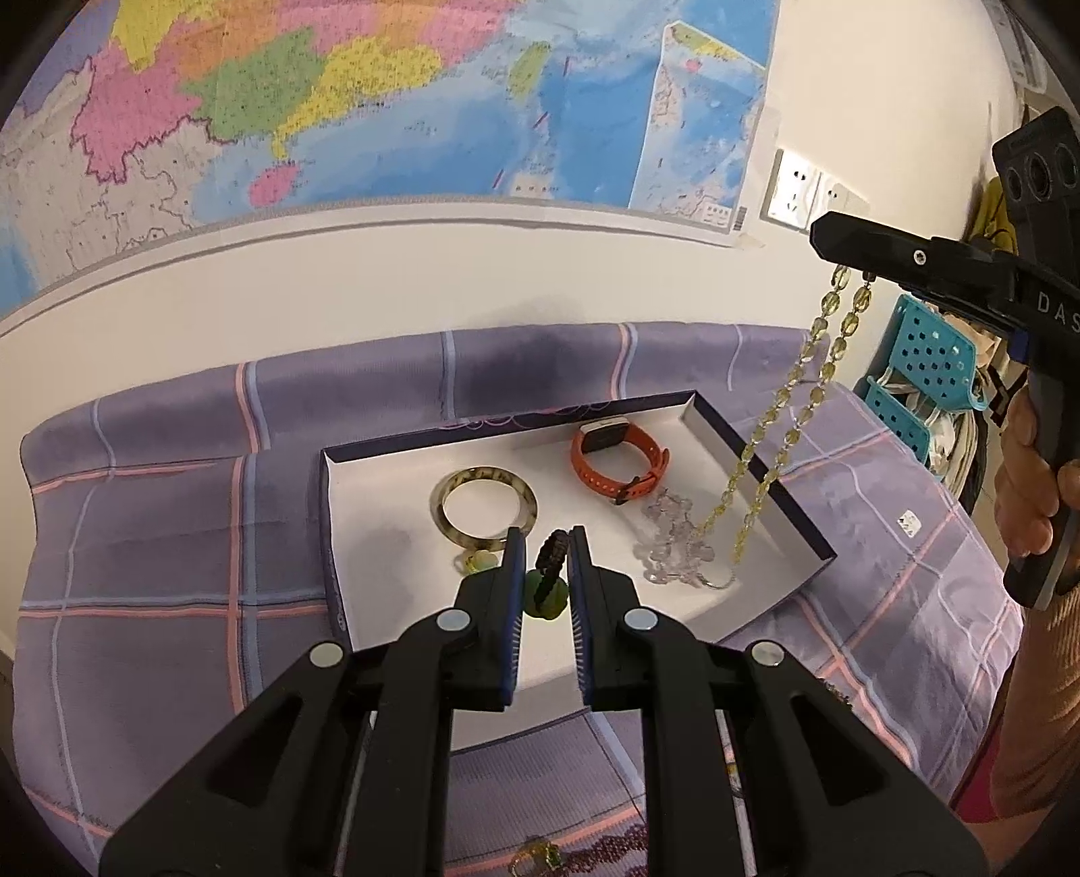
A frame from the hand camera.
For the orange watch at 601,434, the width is three inches.
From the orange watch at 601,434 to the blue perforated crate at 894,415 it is thirty-three inches.
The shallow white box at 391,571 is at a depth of eight inches.
